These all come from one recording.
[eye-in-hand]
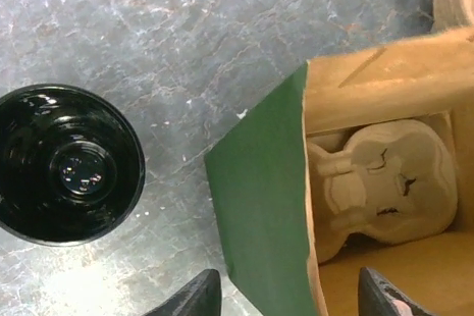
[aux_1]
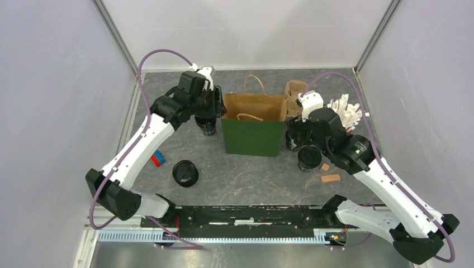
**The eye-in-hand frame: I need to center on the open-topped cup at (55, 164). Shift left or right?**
left

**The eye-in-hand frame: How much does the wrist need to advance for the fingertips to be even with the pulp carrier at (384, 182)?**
about 199 millimetres

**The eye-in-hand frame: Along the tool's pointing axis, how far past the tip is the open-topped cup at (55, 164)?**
about 158 millimetres

